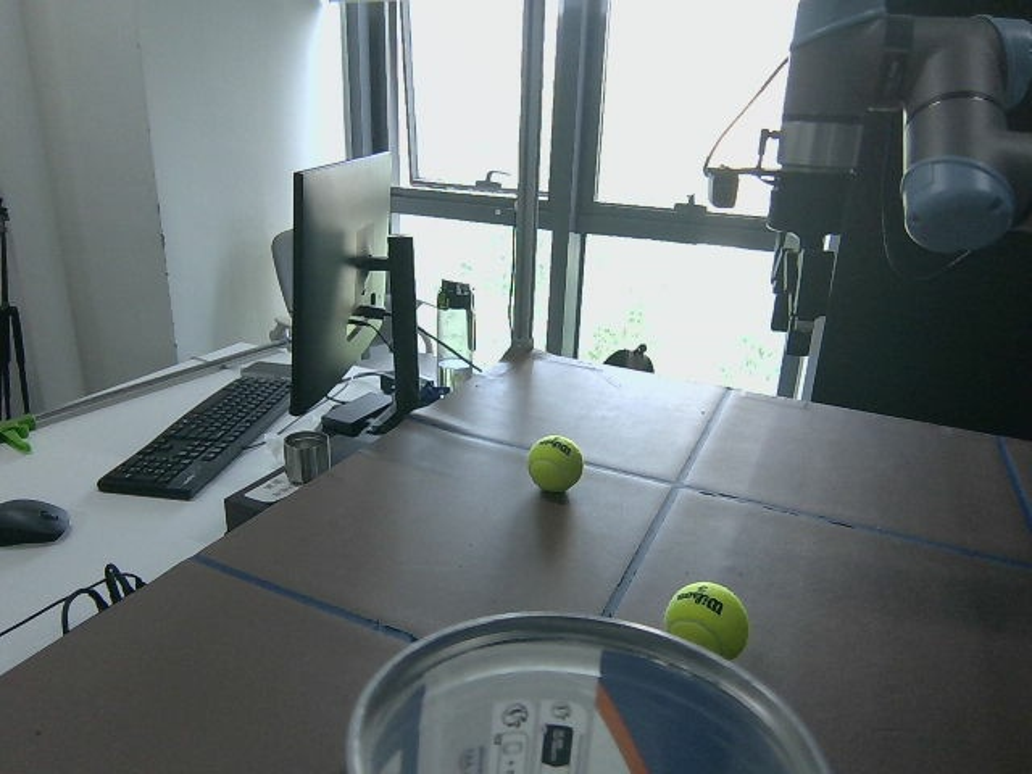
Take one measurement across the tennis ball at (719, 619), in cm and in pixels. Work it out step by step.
Actual size ≈ 6.5 cm
Opposite edges: (671, 598), (748, 632)
Size in pixels = √((748 − 671)² + (632 − 598)²) = 84 px
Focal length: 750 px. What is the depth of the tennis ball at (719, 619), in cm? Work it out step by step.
Distance = focal length × actual size / size in pixels = 750 × 6.5 / 84 = 58.0 cm
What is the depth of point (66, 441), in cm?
120.8
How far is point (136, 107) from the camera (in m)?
2.01
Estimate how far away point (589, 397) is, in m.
1.21
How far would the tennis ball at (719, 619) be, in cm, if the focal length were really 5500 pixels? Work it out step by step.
Distance = focal length × actual size / size in pixels = 5500 × 6.5 / 84 = 425.6 cm
